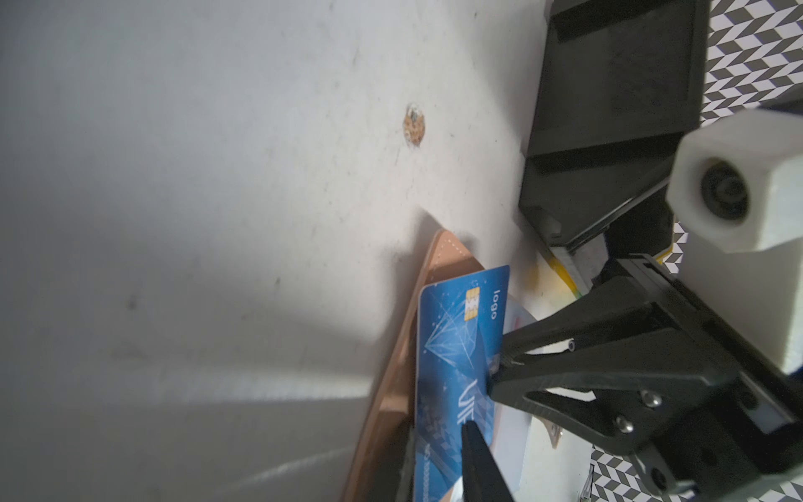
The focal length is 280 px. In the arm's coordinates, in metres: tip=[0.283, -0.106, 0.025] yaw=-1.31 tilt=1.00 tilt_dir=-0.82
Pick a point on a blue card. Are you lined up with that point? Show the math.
Blue card: pixel (456, 348)
Going straight down, the gripper lands at: (416, 423)
Gap right in the image ≈ 0.018 m
Gap up in the image ≈ 0.020 m
Image right, in the arm's axes = (cos(yaw), sin(yaw)) = (cos(-1.31), sin(-1.31)) = (0.258, -0.966)
Image up, in the arm's axes = (-sin(yaw), cos(yaw)) = (0.966, 0.258)
Move = gap right × image right + gap up × image up = 0.018 × (0.258, -0.966) + 0.020 × (0.966, 0.258) = (0.024, -0.012) m
New position = tip + move = (0.283, -0.106) + (0.024, -0.012) = (0.307, -0.118) m
Distance to move = √(0.024² + (-0.012)²) = 0.027 m
Lined up (within 0.02 m)? 0.027 ≥ 0.02, so no
